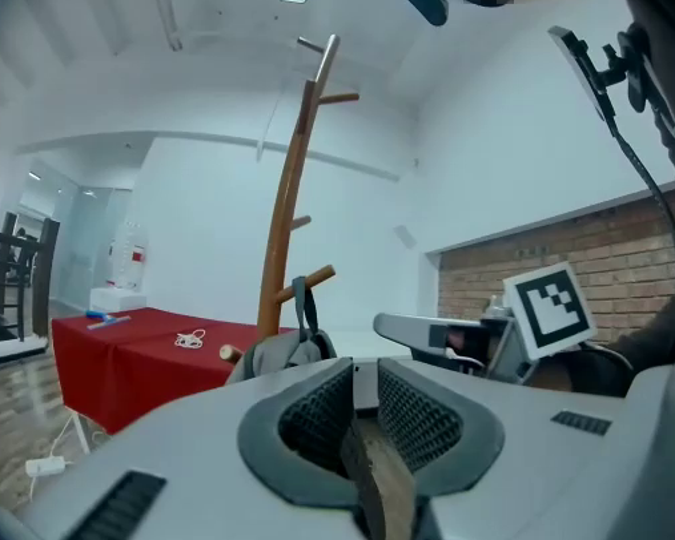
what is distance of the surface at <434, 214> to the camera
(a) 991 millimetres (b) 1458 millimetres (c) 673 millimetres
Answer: b
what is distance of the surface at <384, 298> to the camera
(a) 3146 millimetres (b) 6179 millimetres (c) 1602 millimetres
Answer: c
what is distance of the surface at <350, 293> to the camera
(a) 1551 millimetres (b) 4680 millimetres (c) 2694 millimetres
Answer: a
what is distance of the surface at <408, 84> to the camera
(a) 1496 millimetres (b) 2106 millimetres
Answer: a
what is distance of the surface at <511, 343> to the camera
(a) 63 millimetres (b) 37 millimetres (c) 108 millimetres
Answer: c
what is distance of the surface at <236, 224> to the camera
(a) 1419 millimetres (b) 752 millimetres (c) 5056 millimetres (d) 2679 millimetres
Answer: a
